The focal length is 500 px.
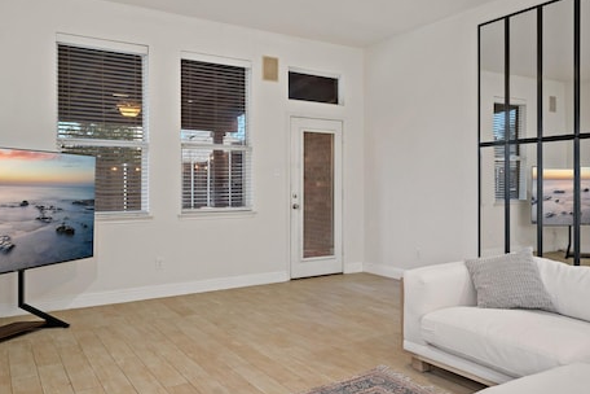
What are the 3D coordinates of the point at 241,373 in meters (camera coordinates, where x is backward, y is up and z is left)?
(-3.24, -1.13, 0.34)

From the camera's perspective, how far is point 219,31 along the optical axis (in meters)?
5.70

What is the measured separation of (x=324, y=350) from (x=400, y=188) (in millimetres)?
3013

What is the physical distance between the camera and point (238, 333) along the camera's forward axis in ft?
13.4

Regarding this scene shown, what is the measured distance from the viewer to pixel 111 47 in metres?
5.13

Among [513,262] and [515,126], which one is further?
[515,126]

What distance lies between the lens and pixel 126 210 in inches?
207

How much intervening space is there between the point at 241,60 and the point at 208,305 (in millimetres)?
2808

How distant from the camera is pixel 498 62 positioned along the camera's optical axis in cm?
492

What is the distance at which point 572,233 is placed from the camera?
14.2ft

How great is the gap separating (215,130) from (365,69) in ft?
7.60

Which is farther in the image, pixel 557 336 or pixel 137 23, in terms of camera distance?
pixel 137 23

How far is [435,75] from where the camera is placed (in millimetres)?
5657

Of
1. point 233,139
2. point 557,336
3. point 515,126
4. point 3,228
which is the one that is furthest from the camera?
point 233,139

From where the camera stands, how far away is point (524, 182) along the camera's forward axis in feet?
15.5

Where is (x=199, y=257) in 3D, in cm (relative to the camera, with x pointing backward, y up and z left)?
(-564, -67, 106)

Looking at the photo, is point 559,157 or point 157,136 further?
point 157,136

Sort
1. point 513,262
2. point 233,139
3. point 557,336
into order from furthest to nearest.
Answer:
point 233,139 → point 513,262 → point 557,336

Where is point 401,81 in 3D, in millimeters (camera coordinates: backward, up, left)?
(-6142, 1435, -1323)

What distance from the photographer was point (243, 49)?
5.87 metres

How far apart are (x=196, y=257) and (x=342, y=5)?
3.12 m

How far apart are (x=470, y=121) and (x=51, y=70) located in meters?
4.22

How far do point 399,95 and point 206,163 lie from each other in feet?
8.23
